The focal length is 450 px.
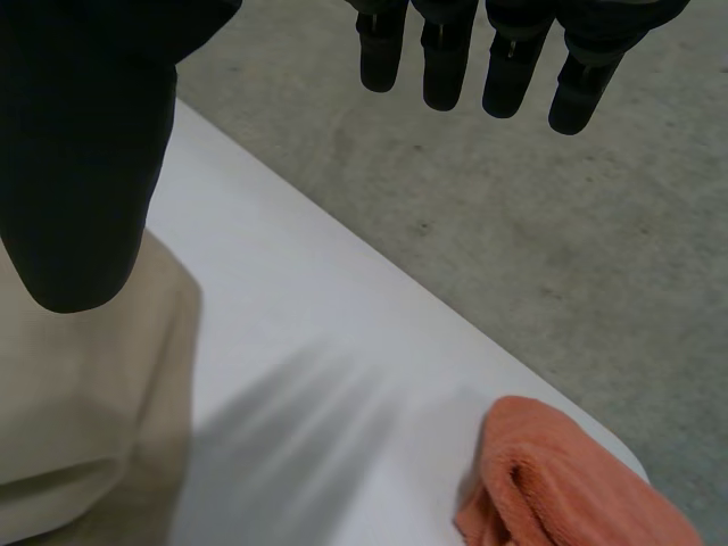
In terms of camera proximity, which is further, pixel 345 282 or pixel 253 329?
pixel 345 282

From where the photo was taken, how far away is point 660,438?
24.66 inches

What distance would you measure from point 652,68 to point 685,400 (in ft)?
1.449

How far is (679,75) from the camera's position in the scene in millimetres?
547

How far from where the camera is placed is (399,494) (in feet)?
0.973

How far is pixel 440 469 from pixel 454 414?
8.7 cm

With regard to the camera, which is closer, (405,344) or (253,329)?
(253,329)

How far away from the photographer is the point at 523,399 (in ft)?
1.399

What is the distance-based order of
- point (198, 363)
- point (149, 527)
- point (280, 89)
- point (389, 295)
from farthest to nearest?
point (280, 89) → point (389, 295) → point (198, 363) → point (149, 527)

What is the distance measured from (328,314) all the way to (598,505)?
0.266 meters

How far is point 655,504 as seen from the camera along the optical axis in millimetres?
367

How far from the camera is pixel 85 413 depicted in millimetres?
221

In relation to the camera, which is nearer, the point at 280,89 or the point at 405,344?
the point at 405,344

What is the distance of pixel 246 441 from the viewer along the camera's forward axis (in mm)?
261

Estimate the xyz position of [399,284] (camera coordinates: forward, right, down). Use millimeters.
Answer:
(647, 57, 23)

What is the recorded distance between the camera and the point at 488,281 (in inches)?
26.46

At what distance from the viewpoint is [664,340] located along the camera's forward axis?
0.603 meters

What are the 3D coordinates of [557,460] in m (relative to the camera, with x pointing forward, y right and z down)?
(0.289, 0.129, 0.124)

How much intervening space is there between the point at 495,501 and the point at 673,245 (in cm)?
48.2

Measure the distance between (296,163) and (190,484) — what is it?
60.1cm

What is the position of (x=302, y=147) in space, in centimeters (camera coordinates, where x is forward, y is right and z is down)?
(74.0, -9.6, -20.1)

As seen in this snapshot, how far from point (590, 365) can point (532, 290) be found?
13.5cm

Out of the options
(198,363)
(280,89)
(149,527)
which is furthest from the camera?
(280,89)
